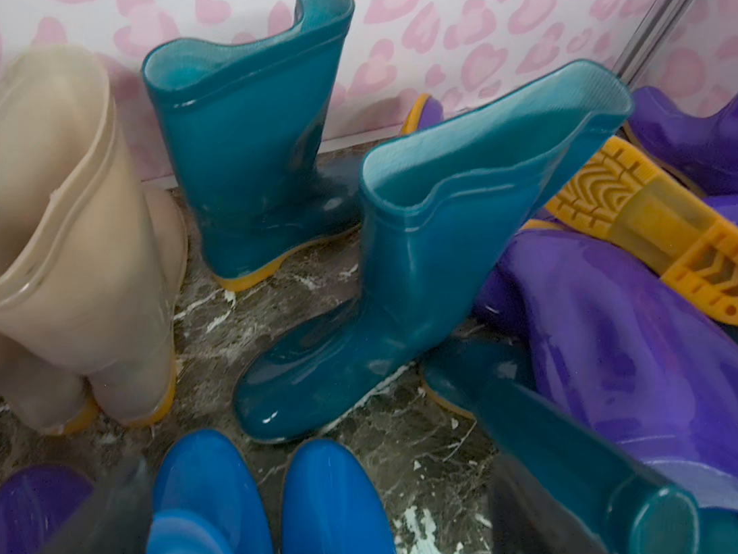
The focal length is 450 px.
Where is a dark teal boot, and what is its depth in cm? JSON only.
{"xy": [455, 184], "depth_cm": 21.7}
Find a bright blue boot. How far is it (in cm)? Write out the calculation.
Position in the image: (338, 539)
Endpoints: (281, 545), (390, 529)
Size in the image = √((390 - 281)² + (545 - 529)²) = 110 px
True size ≈ 8.1 cm
Depth = focal length · true size / size in the image = 450 · 8.1 / 110 = 33.1 cm
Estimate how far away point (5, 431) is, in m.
0.398
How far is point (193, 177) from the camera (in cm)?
33.1
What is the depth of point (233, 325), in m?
0.467
